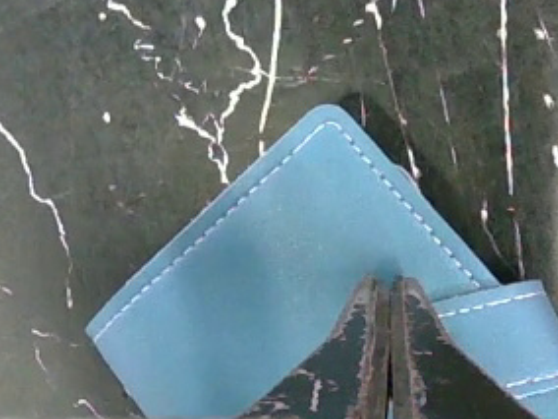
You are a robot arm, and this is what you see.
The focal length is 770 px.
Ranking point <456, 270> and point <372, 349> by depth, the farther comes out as point <456, 270>.
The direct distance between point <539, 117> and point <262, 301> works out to 7.0 cm.
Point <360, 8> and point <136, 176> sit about 6.2 cm from each other.
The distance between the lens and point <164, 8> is 17.0 cm.
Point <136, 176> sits 17.7 cm from the camera.
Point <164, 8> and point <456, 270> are 8.3 cm apart.
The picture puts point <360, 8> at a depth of 15.8 cm.
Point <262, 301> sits 16.7 cm from the camera.
